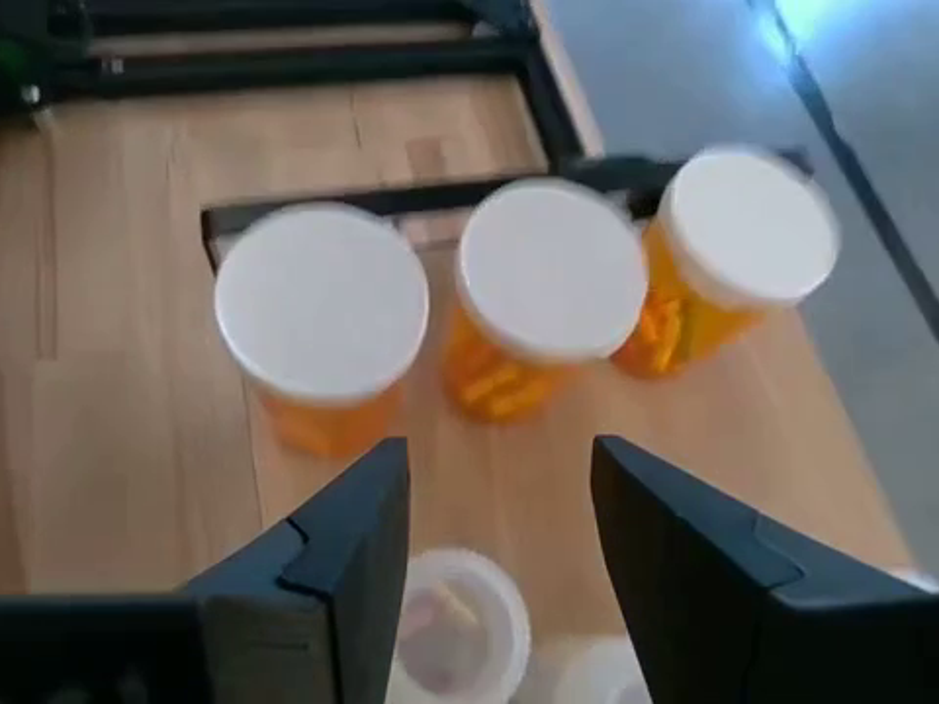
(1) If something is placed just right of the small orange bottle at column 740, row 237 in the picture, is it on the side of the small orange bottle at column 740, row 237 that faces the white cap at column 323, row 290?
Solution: No.
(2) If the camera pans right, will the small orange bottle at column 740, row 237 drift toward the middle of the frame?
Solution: Yes.
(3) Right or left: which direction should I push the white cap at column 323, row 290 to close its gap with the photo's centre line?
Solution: Right.
